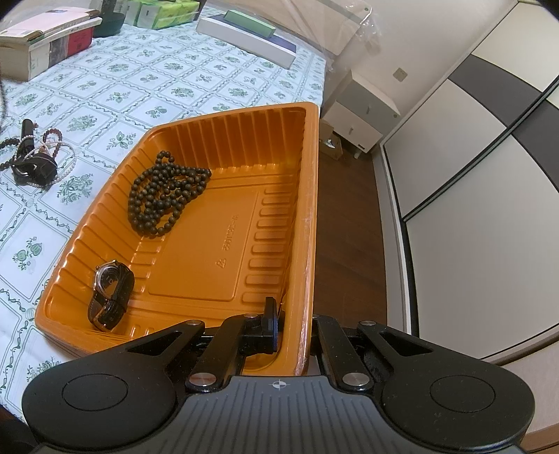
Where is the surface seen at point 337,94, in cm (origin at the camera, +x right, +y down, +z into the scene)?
(36.9, -95.5, 147.4)

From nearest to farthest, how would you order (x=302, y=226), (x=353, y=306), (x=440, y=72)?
(x=302, y=226) < (x=353, y=306) < (x=440, y=72)

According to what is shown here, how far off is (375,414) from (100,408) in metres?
0.059

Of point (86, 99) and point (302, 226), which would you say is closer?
point (302, 226)

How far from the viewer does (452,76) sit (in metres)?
1.253

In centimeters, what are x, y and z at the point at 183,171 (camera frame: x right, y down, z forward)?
(-10.8, -7.7, 27.1)

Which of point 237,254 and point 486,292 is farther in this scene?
point 486,292

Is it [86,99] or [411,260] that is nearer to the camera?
[86,99]

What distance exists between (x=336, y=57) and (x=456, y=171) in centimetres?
109.0

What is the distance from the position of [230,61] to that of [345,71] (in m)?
1.302

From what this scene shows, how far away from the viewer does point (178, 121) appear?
10.55 inches

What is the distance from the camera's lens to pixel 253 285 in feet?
0.648

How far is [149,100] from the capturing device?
0.364 meters

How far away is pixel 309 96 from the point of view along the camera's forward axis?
666 mm

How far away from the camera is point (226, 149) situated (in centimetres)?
28.1

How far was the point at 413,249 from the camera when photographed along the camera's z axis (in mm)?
1189

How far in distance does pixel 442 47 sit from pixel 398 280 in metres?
1.662

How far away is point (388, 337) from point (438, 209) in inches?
50.94

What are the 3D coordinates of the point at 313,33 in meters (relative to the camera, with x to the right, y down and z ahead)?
(0.216, -1.361, 1.293)

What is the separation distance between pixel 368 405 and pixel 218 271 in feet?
0.585

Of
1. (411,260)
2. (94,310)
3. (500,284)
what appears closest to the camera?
(94,310)

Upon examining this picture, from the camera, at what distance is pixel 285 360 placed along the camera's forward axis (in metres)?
0.091

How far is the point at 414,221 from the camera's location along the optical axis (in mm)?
1257
